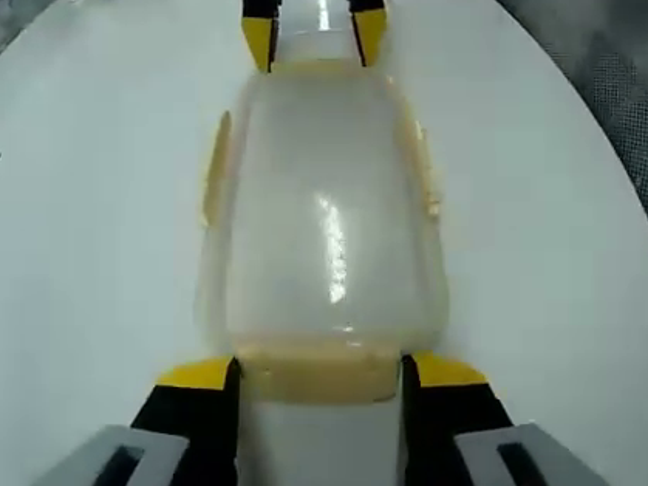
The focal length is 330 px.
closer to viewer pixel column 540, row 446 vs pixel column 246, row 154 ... Pixel column 540, row 446.
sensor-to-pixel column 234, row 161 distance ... 7.2 inches.
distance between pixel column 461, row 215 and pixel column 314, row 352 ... 3.9 inches.
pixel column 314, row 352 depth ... 4.9 inches.
